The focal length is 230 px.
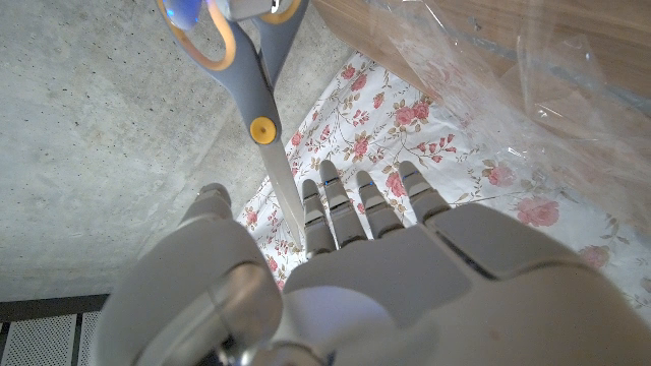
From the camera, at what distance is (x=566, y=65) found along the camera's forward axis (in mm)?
245

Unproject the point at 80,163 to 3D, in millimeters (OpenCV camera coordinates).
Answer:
(-782, -76, 740)

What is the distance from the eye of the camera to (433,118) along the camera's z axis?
62.7 cm

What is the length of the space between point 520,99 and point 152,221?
50.51 inches

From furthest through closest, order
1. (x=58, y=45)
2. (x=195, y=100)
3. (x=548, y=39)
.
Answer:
(x=195, y=100) > (x=58, y=45) > (x=548, y=39)

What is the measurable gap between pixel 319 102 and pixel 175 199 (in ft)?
2.450

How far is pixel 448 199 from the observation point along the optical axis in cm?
54.9

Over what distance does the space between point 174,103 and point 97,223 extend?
56.8 centimetres

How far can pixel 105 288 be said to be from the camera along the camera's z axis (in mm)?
1128

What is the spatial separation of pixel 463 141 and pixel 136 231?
128.8 cm

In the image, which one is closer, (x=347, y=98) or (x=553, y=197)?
(x=553, y=197)

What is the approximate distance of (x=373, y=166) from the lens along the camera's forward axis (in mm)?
698

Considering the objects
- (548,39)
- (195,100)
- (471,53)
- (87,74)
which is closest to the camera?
(548,39)

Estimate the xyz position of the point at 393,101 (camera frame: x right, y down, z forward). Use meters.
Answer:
(0.229, -0.253, 0.715)

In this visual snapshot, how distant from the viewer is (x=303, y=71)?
0.915 metres

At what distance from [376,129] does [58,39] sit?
0.860 meters

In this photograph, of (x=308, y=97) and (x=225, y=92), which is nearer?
(x=225, y=92)

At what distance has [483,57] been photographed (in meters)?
0.333

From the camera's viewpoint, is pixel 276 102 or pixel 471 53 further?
pixel 276 102

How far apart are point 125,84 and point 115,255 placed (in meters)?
0.763

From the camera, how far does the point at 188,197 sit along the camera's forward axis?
1038 mm

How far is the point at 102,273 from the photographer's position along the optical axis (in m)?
1.061

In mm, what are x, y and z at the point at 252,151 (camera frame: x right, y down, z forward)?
(-315, -156, 1053)
